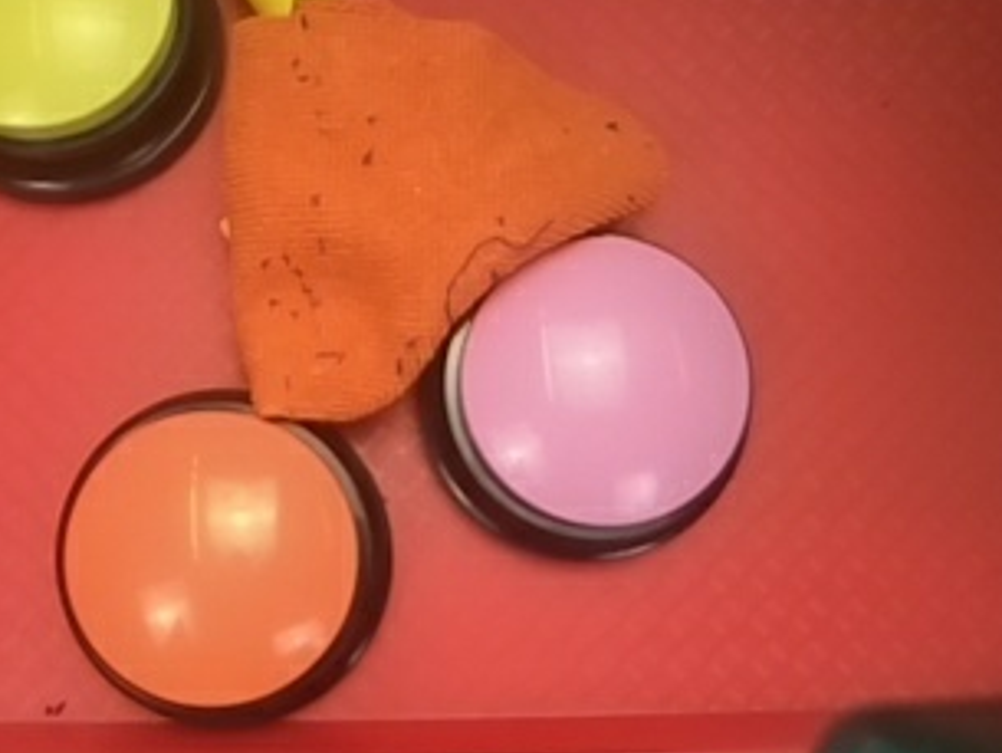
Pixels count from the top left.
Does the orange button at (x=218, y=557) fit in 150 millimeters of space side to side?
yes

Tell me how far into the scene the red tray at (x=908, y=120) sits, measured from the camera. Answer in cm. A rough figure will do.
roughly 32 centimeters

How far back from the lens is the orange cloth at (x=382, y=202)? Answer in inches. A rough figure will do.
roughly 11 inches

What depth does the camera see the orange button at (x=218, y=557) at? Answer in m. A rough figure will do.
roughly 0.27 meters

